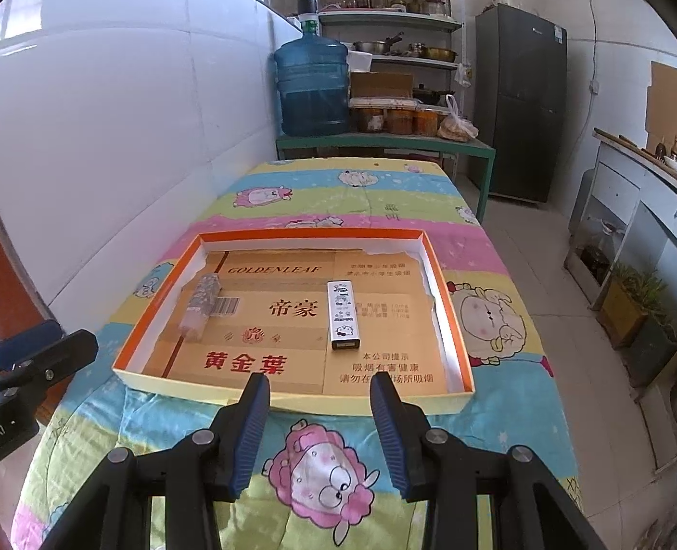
depth reading for the spot at pixel (492, 198): 190 cm.
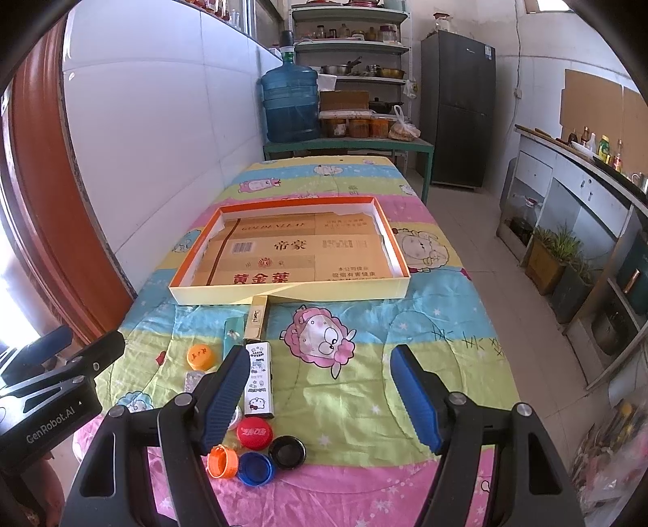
depth reading for the spot at pixel (415, 249): 37 cm.
